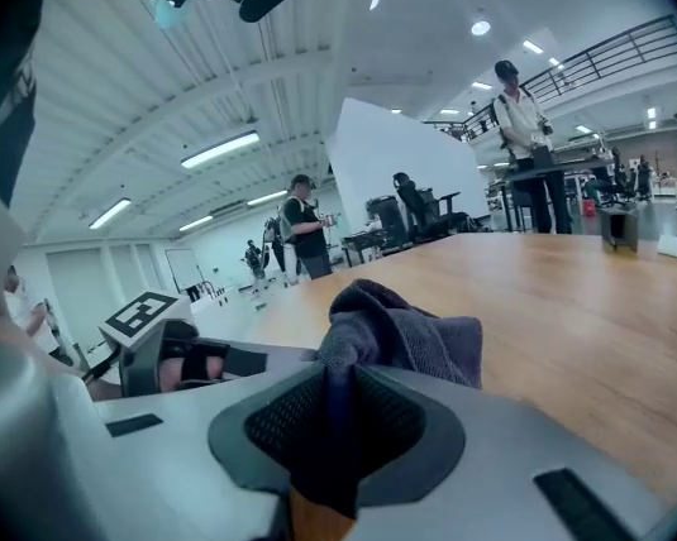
Depth to pixel (204, 152), please. Answer in meters. No need to be exact. Digits only.
2.0
What's the straight distance from pixel (279, 120) over to pixel (395, 167) in meters? No need to be exact. Digits only.
2.3
Pixel (389, 252) and pixel (228, 359): which one is nearer to the camera?
pixel (228, 359)
Give me the range from the camera to pixel (465, 154). Answer in meters. No need to be exact. Digits only.
4.0
Compute the depth of pixel (395, 167) in camera coordinates. Answer in meters. No need to be exact. Digits only.
3.4
Can you tell how far pixel (279, 120) is from the camera in meters? No need to be exact. Digits only.
2.4
i need the depth for pixel (333, 135)
Answer in meters. No need to be exact. Digits only.
3.1
